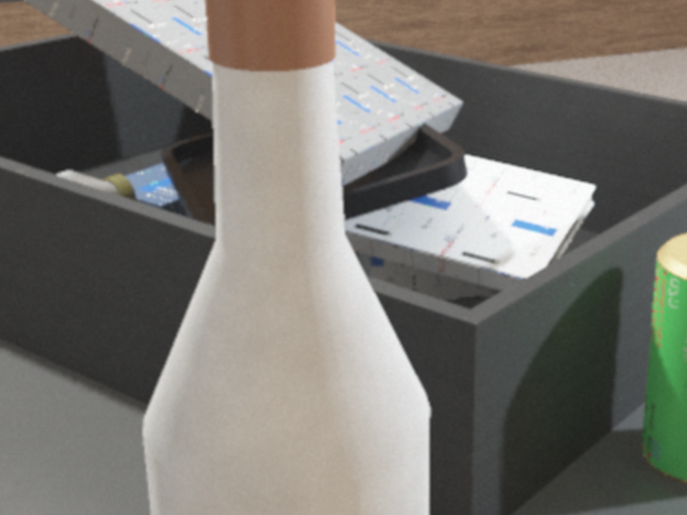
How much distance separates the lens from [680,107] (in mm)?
853

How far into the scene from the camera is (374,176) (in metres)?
0.81

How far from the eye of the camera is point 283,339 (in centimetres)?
29.7

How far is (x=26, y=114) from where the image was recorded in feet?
3.42

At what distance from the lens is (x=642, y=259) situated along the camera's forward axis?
644mm

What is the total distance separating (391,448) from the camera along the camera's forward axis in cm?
30.7

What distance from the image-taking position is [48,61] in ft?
3.42

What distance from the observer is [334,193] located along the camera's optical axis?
0.983 ft

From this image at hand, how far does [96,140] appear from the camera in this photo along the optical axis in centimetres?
110.0

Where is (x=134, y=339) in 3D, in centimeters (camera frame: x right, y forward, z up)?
(-11.6, 70.4, -4.7)

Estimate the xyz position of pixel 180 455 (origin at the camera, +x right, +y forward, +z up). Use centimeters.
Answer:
(-4.0, 30.6, -4.9)

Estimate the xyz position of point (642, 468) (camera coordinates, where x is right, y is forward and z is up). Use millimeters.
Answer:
(160, 631, -114)
